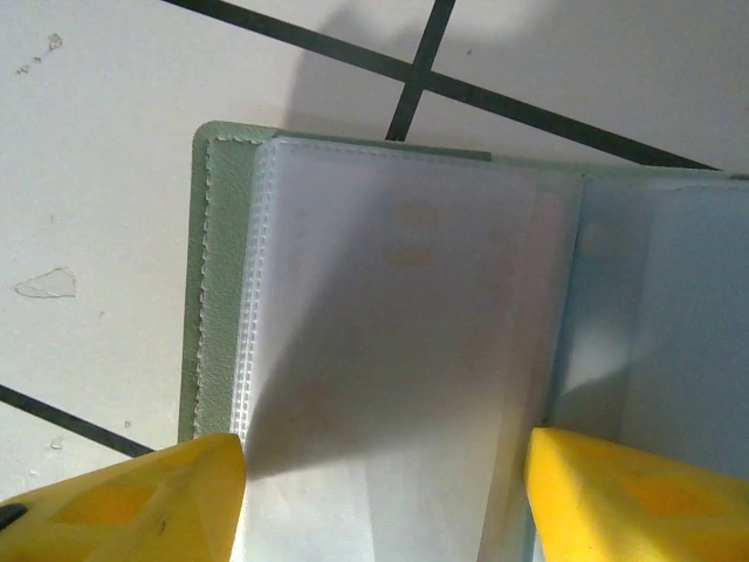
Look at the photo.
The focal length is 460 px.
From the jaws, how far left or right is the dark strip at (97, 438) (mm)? 68 mm left to line up with the dark strip at (97, 438).
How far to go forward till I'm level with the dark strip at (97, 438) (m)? Around 0.013 m forward.
